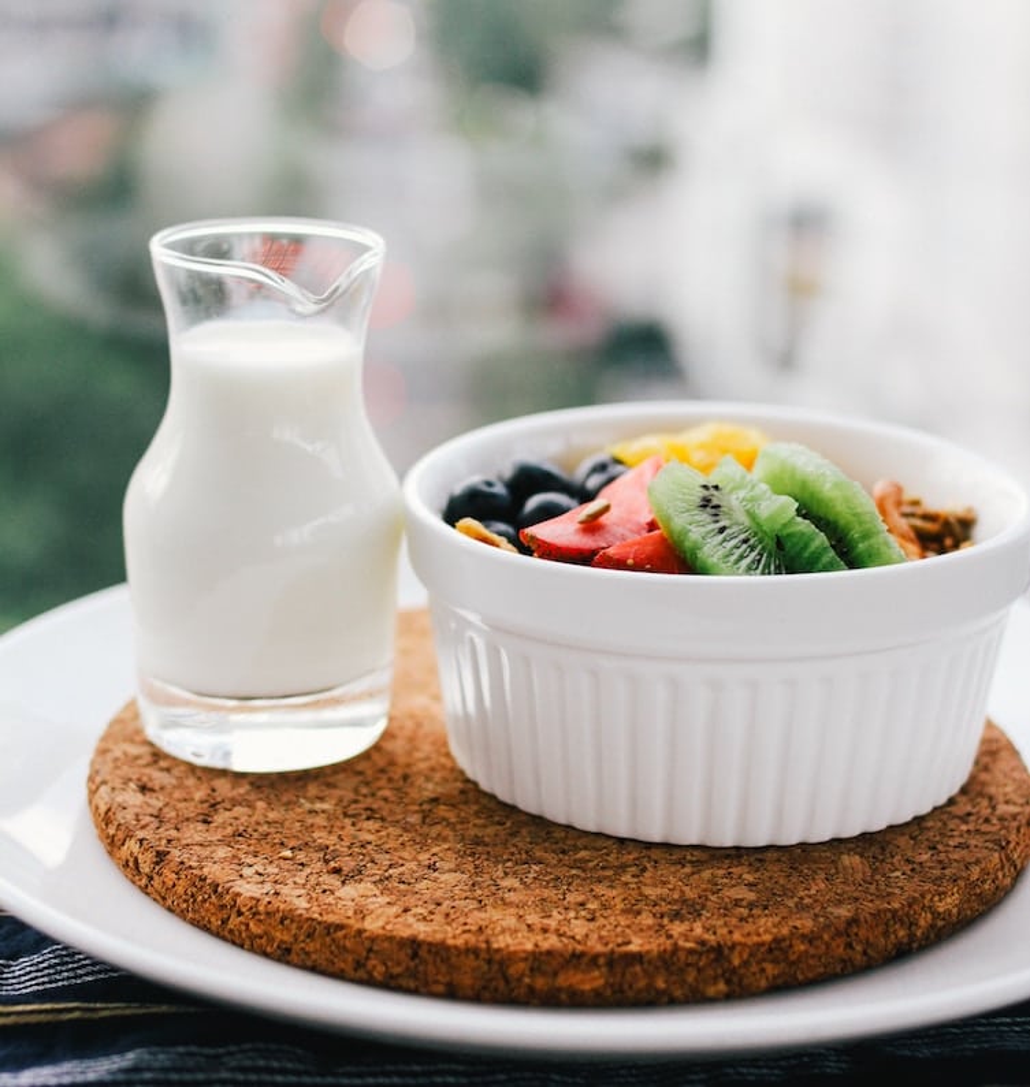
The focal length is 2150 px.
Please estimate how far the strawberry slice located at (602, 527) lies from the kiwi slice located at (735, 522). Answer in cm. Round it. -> 3 centimeters.
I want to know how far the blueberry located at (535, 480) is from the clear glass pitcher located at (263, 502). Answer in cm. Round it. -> 6 centimeters.
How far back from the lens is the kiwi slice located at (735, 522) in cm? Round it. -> 40 centimeters.
